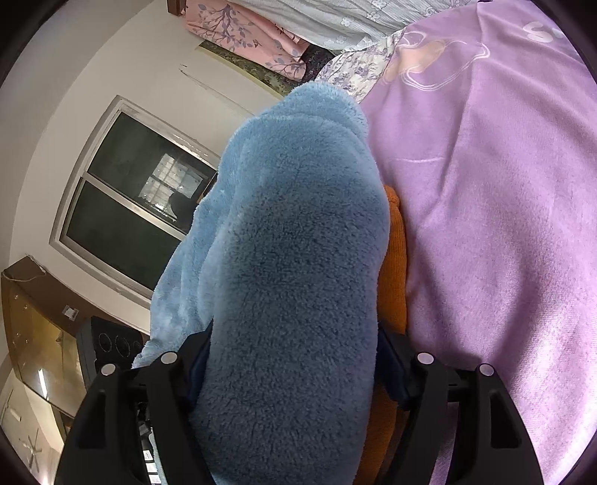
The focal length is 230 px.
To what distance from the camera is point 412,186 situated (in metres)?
0.143

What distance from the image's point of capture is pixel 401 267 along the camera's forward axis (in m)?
0.115

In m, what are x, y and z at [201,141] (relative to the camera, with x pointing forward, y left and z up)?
(1.240, 0.626, 0.715)

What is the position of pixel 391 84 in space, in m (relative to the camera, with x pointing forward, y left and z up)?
(0.257, -0.137, 0.256)

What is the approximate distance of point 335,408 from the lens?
6.1 centimetres

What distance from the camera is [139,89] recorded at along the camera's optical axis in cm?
92.2

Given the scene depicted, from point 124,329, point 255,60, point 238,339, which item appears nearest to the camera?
point 238,339

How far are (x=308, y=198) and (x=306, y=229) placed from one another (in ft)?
0.044

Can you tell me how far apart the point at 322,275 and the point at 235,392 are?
0.049 metres

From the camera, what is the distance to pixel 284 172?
3.68 inches

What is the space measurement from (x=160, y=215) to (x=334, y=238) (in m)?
1.640

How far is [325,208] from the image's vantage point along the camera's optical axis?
8.6cm

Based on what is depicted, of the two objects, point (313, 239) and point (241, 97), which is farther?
point (241, 97)

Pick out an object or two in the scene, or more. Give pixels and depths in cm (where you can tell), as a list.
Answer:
- dark window (130, 208)
- purple sheet (485, 224): 8.7 cm
- blue fleece (299, 261): 7.9 cm

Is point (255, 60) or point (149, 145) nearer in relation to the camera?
point (255, 60)

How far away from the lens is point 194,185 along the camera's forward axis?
54.96 inches

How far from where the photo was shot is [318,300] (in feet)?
0.245

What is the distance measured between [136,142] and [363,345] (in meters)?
1.737
